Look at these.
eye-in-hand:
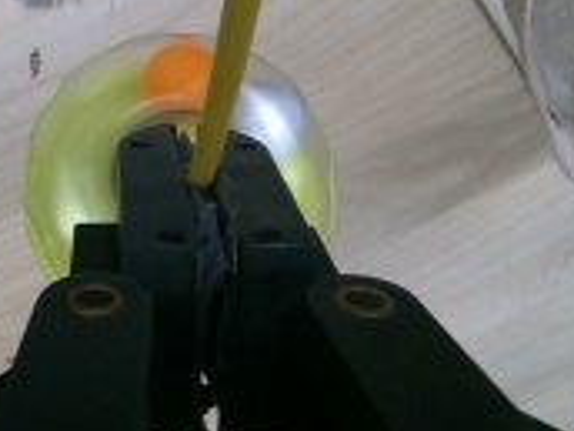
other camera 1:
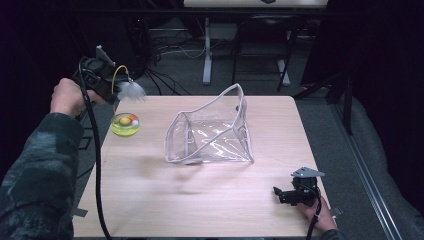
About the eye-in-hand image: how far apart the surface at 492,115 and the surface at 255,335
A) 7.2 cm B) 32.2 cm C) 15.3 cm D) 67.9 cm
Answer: B) 32.2 cm
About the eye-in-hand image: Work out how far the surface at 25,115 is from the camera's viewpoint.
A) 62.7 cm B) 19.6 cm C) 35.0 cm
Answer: C) 35.0 cm
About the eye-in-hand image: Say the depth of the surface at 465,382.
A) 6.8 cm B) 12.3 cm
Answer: A) 6.8 cm
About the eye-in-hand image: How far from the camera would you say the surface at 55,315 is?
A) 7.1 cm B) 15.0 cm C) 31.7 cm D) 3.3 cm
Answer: A) 7.1 cm
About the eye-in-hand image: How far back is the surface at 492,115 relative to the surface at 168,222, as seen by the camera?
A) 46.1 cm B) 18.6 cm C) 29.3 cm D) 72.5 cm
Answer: C) 29.3 cm
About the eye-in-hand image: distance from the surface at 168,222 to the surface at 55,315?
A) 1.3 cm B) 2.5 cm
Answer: B) 2.5 cm
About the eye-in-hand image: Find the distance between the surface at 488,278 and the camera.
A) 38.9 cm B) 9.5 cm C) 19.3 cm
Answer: A) 38.9 cm
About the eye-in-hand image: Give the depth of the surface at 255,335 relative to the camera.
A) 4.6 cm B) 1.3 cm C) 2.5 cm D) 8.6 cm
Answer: D) 8.6 cm
